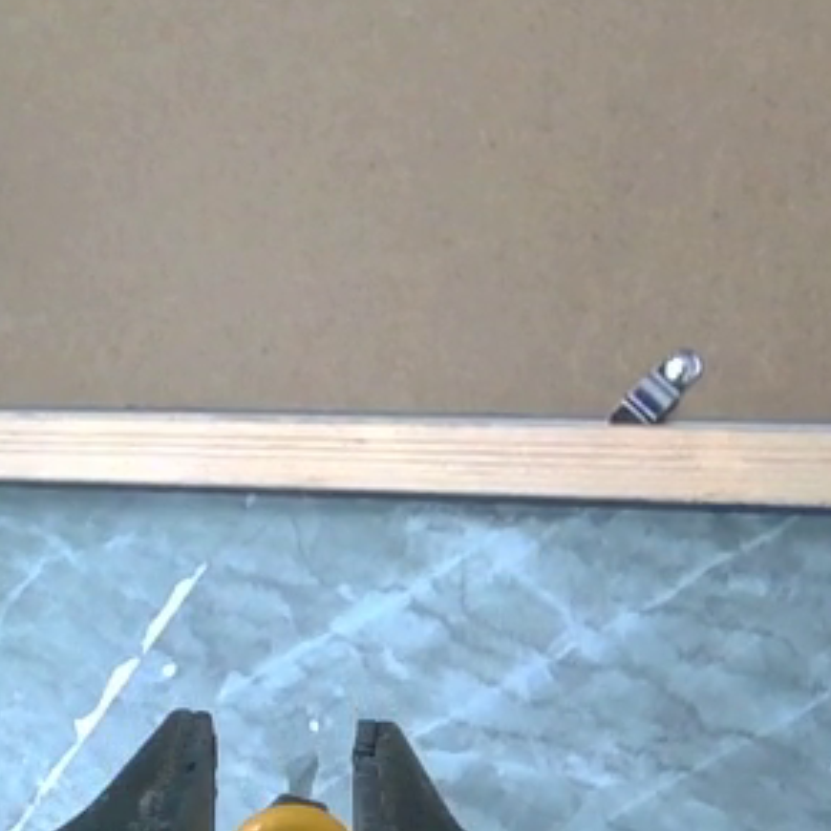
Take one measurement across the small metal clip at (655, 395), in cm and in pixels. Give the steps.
True span ≈ 1.8 cm
Edge pixels: (635, 422), (691, 350)
Apparent span = √((691 − 635)² + (422 − 350)²) = 91 px
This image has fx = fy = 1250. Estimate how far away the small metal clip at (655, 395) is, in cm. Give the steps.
Depth = focal length × true span ÷ apparent span = 1250 × 1.8 ÷ 91 = 24.7 cm
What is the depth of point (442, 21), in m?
0.269
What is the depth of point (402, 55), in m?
0.270
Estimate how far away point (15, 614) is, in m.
0.296
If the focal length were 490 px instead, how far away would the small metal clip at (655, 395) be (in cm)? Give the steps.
Depth = focal length × true span ÷ apparent span = 490 × 1.8 ÷ 91 = 9.7 cm
